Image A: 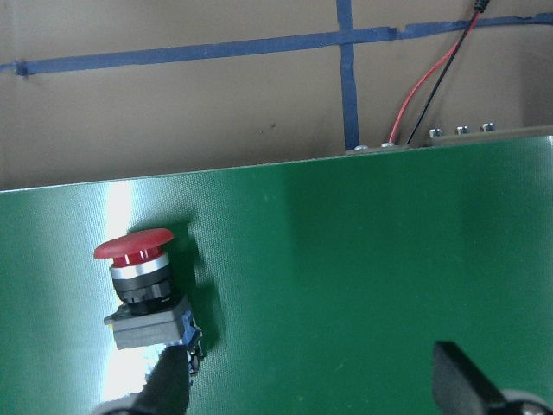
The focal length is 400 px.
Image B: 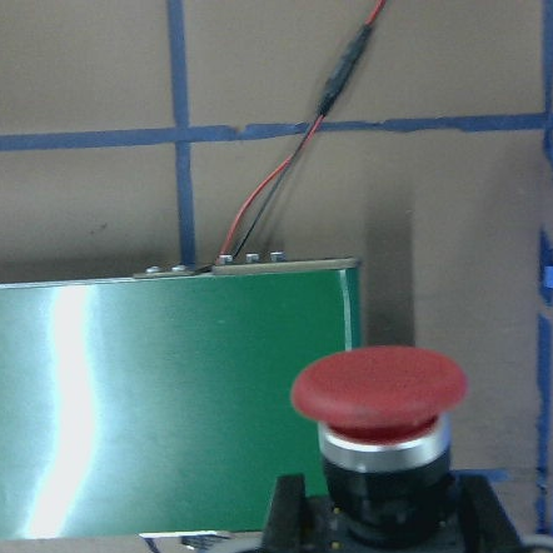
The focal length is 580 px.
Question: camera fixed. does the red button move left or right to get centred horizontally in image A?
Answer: Right

